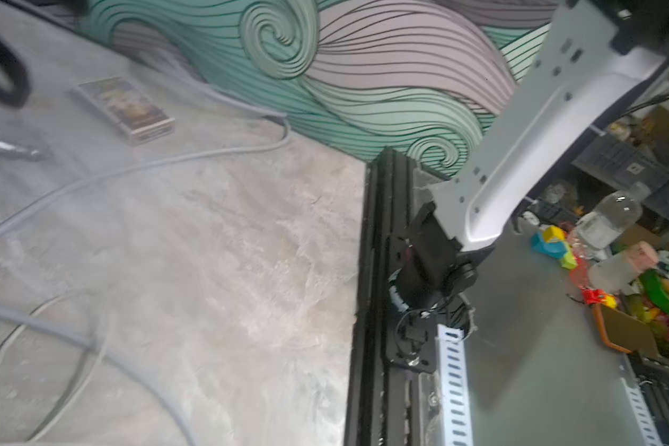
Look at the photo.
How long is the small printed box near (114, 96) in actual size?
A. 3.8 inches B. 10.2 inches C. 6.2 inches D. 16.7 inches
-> A
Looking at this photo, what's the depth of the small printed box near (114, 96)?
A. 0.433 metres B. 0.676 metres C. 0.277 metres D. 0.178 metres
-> A
